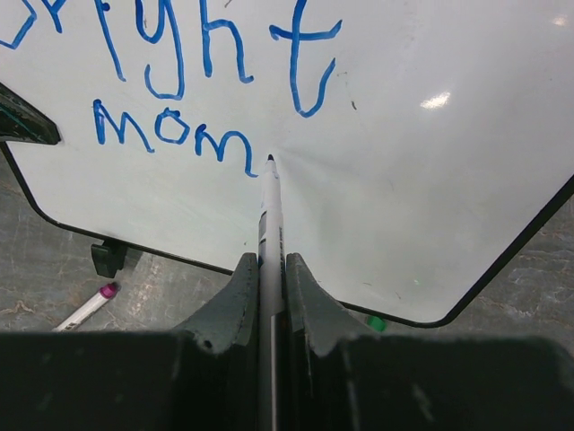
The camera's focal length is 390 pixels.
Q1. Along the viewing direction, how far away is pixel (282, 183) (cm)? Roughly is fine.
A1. 20 centimeters.

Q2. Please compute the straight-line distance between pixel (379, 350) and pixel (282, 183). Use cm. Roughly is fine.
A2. 17 centimeters.

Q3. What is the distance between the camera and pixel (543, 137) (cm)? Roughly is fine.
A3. 15 centimeters.

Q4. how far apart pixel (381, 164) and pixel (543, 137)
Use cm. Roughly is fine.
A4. 6 centimeters.

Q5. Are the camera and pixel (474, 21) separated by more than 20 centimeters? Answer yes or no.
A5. No.

